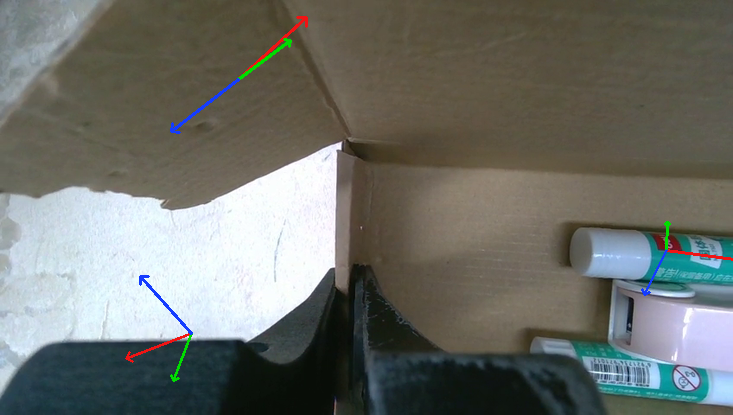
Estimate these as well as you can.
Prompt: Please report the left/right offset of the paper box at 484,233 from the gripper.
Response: right 5.8 centimetres

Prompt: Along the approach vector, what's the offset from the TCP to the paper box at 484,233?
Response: 2.2 centimetres

